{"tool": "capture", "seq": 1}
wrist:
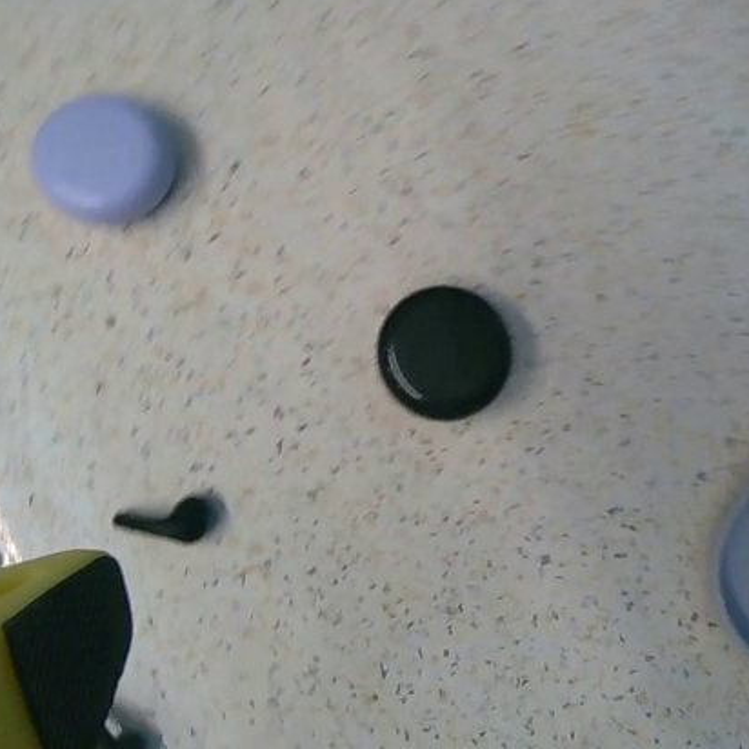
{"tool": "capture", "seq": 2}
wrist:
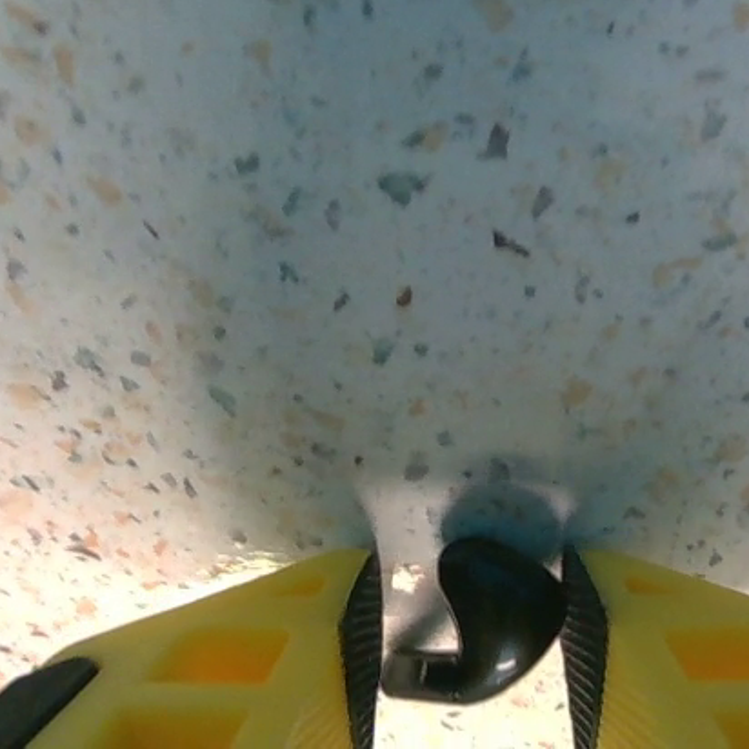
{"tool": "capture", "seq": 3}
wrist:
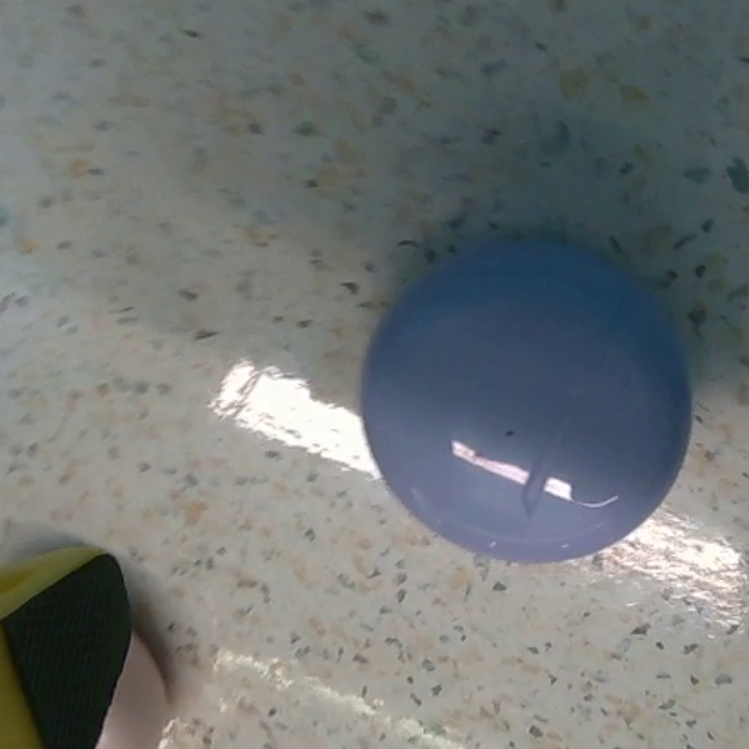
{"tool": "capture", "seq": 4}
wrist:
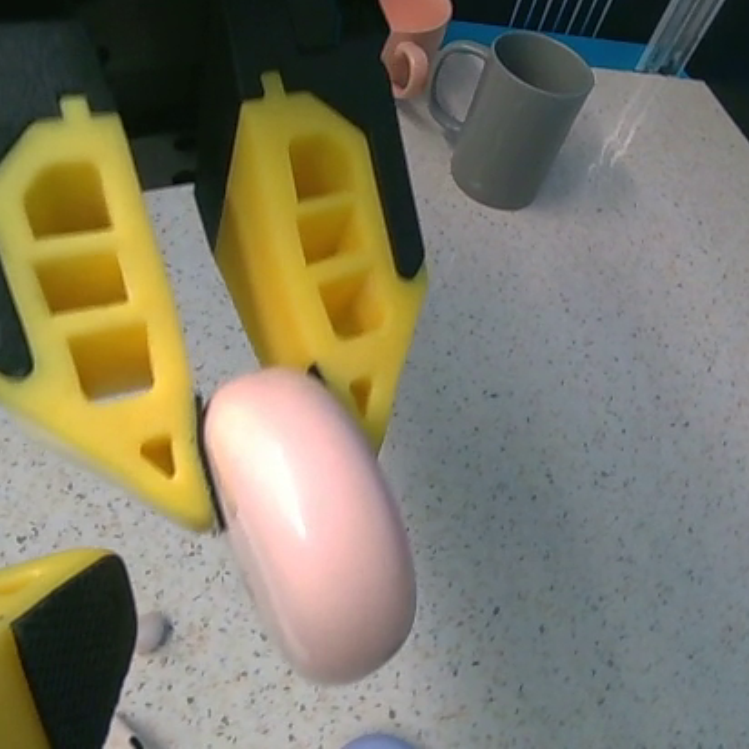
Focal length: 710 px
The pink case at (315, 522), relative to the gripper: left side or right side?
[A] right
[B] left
B
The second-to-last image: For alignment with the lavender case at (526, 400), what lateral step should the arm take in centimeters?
right 0.8 cm
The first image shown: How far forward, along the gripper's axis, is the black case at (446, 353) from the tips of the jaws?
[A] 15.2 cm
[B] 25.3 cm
A
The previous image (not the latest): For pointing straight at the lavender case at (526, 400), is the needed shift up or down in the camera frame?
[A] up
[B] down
A
